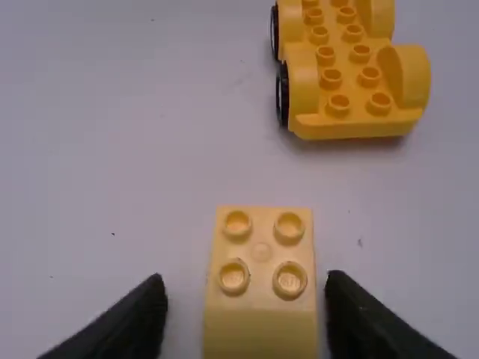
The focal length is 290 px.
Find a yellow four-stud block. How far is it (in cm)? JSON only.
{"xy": [262, 321], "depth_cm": 7.9}
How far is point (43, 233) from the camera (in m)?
0.118
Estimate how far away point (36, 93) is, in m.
0.162
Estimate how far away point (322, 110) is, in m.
0.118
